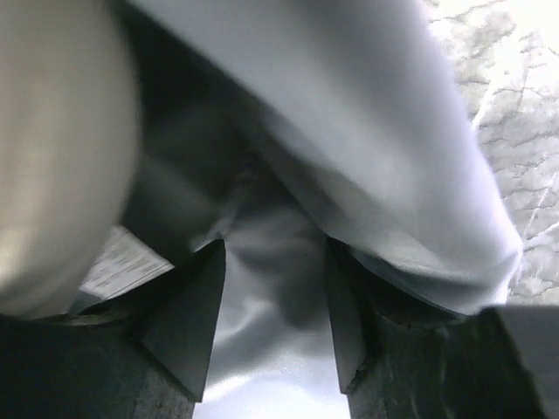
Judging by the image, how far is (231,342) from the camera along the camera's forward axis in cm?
16.7

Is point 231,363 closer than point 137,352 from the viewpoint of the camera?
No

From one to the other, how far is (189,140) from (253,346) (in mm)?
101

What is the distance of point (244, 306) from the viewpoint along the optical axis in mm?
161

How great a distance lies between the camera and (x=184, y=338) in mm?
92

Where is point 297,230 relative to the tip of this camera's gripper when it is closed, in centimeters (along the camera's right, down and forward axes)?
(1.0, -0.8, 0.1)

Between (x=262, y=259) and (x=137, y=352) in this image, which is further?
(x=262, y=259)

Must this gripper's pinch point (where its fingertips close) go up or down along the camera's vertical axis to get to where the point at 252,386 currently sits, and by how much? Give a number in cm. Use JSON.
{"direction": "down", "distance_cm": 7.3}

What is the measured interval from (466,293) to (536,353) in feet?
0.385

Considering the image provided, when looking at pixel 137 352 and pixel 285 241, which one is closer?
pixel 137 352

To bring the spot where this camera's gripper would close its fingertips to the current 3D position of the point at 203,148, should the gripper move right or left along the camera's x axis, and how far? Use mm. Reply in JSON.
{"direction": "left", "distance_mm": 30}

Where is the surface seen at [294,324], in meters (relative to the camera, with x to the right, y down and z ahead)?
(0.004, 0.054, 0.158)

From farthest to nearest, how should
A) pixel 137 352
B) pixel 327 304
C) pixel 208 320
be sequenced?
pixel 327 304 → pixel 208 320 → pixel 137 352

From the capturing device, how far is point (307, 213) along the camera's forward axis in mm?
147

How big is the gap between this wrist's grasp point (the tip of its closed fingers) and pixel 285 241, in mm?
6

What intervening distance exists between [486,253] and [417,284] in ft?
0.093

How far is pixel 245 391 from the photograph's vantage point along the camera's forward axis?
0.176m

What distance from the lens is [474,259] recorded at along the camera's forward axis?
5.07 inches

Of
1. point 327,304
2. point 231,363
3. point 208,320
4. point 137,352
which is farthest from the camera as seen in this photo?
point 231,363

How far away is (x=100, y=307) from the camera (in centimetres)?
7.8

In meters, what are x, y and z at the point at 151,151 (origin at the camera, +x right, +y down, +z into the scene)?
(-0.056, -0.023, 0.141)

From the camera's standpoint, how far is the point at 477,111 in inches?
5.02

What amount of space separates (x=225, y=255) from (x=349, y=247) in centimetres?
5.6

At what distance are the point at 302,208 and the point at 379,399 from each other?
88mm

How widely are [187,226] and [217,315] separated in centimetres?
4.2

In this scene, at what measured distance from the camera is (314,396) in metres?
0.169

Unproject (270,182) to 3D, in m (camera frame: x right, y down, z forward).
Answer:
(-0.007, -0.011, 0.148)
